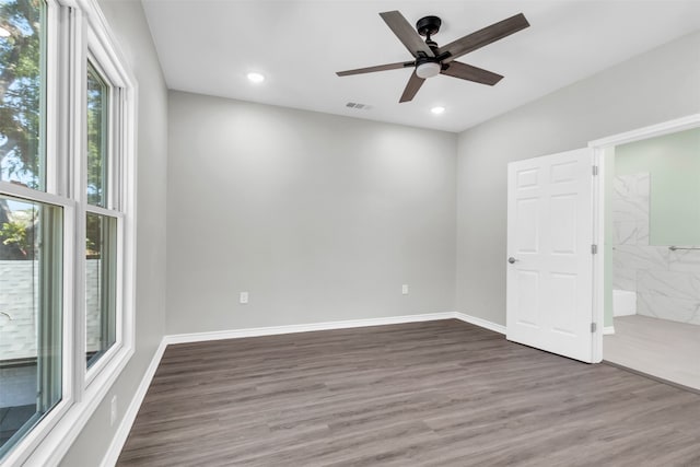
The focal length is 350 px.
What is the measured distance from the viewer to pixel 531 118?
13.3ft

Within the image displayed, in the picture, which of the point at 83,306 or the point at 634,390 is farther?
the point at 634,390

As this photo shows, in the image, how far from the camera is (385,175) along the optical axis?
4.79 metres

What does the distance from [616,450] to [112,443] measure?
272 centimetres

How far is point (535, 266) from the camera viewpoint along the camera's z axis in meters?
3.83

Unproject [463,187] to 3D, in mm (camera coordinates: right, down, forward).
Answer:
(1666, -676, 5129)

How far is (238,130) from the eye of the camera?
4.07 metres

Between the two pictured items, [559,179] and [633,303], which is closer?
[559,179]

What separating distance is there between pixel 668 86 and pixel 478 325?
10.5ft

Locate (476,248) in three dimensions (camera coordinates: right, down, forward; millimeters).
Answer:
(1761, 213, 4859)

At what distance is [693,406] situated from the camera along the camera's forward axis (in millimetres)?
2496

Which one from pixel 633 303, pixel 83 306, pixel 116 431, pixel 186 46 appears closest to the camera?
pixel 83 306

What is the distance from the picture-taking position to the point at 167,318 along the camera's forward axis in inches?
149

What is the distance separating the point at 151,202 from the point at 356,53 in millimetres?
2137

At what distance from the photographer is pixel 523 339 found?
3902 mm

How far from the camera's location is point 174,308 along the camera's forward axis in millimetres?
3814

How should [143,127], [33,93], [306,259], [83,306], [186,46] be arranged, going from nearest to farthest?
[33,93]
[83,306]
[143,127]
[186,46]
[306,259]

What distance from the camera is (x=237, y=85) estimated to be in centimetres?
369

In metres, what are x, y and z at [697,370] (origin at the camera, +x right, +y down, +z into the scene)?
(3.12, 1.23, 3.13)

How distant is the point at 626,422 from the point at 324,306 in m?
3.05

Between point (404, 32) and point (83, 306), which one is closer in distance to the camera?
point (83, 306)

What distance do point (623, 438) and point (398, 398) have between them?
4.48 ft

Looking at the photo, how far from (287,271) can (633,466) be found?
3.40 m
